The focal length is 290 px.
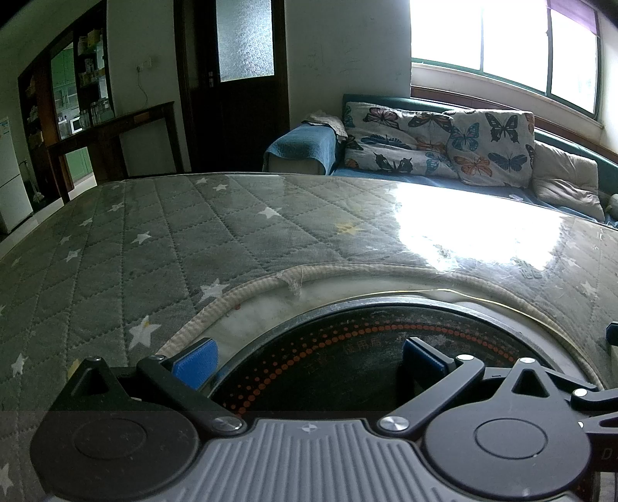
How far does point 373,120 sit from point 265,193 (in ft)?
4.206

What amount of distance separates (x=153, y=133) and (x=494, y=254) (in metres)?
2.413

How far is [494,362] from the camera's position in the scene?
5.50 inches

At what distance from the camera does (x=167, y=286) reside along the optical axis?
0.195 m

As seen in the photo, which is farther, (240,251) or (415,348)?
(240,251)

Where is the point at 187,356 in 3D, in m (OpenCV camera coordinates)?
(-0.051, 0.035, 0.107)

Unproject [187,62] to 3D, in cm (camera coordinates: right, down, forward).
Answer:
(-88.5, -149.7, 151.1)

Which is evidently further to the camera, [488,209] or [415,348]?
[488,209]

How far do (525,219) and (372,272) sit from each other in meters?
0.232

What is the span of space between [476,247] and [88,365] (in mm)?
275

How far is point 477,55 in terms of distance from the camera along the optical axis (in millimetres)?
1475

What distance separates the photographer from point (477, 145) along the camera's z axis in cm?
120.6

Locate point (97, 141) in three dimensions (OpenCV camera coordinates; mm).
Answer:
(-1303, -790, 1256)

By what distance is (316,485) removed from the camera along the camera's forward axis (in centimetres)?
3.8

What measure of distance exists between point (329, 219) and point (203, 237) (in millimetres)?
117

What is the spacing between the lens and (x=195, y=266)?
0.213m

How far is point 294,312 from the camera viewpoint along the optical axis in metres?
0.179

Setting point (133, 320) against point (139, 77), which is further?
point (139, 77)

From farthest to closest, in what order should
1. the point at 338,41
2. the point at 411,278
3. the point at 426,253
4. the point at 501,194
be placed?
the point at 338,41, the point at 501,194, the point at 426,253, the point at 411,278

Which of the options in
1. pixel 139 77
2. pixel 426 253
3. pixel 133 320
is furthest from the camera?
pixel 139 77

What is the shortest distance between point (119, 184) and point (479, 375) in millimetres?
558

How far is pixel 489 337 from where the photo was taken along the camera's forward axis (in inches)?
6.07

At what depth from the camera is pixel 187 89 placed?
1.624m
